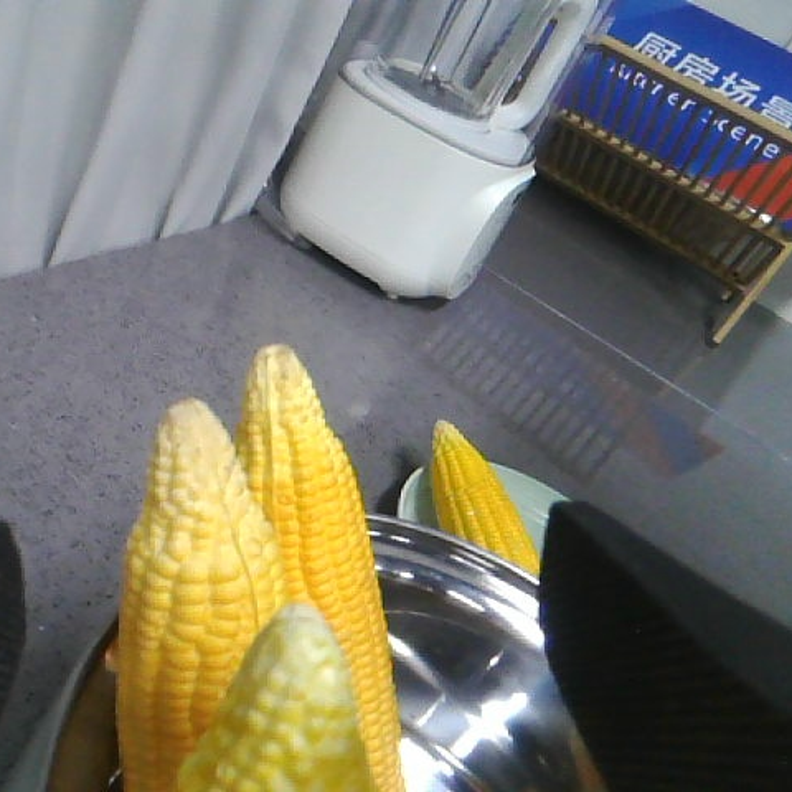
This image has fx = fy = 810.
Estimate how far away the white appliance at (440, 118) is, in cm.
76.1
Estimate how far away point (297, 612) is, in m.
0.134
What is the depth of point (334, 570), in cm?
23.7
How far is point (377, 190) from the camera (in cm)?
75.1
